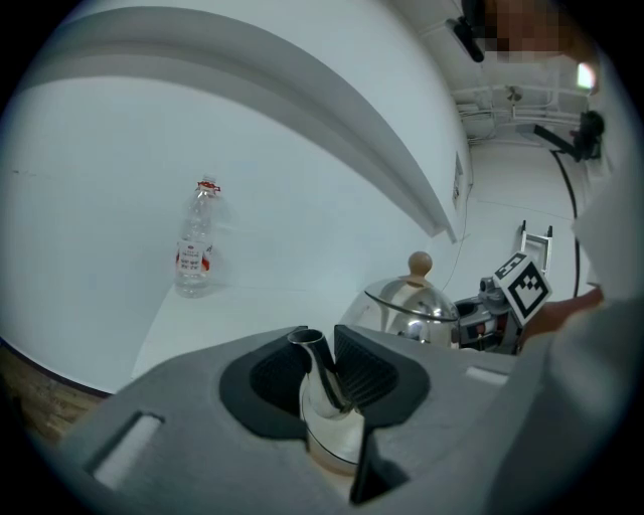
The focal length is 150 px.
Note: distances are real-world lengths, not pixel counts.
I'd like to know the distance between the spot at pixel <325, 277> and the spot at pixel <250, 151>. Around 21.2 inches, point to point.
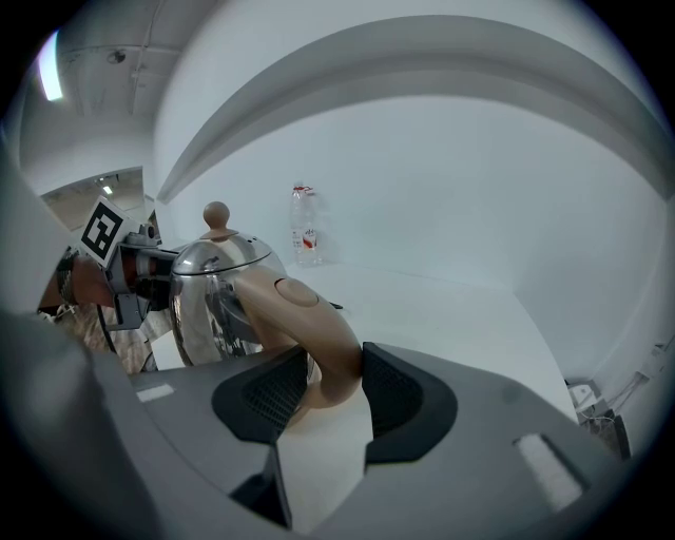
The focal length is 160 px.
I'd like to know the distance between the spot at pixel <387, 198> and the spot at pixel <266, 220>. Around 22.0 inches, point to point.
